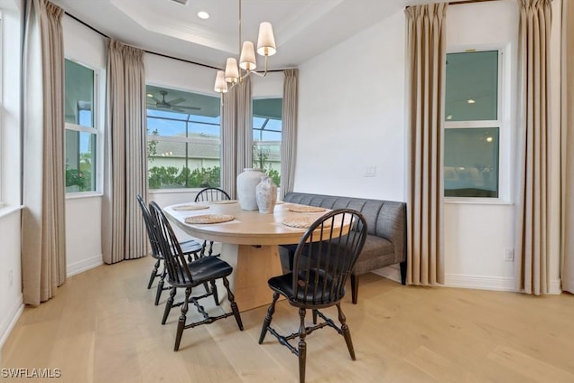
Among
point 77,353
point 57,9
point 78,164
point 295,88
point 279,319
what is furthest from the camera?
point 295,88

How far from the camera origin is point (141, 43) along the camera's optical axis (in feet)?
11.6

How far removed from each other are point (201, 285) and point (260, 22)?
311 cm

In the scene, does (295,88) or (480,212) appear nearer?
(480,212)

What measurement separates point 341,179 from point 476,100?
1645 mm

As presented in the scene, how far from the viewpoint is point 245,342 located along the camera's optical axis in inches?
72.5

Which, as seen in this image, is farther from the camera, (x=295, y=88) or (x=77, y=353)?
(x=295, y=88)

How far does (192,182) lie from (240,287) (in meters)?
2.48

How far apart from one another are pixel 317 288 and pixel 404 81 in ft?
7.91

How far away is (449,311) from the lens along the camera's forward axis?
2.30 m

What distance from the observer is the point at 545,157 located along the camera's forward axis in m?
2.54

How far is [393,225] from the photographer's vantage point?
2.78m

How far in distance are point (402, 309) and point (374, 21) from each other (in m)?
2.98

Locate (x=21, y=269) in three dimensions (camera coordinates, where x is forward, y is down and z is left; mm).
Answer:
(2283, 633, 2155)

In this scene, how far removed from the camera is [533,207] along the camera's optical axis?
2.54 meters

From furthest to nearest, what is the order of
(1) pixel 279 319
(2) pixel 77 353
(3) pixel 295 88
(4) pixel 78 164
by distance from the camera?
1. (3) pixel 295 88
2. (4) pixel 78 164
3. (1) pixel 279 319
4. (2) pixel 77 353

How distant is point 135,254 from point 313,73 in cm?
344

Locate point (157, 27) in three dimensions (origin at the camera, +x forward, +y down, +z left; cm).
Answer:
(327, -191, 151)

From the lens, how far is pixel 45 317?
7.02ft

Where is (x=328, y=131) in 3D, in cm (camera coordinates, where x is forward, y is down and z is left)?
(383, -82, -57)

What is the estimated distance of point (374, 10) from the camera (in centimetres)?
291

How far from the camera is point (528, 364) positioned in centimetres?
165

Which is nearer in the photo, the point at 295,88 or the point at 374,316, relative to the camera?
the point at 374,316
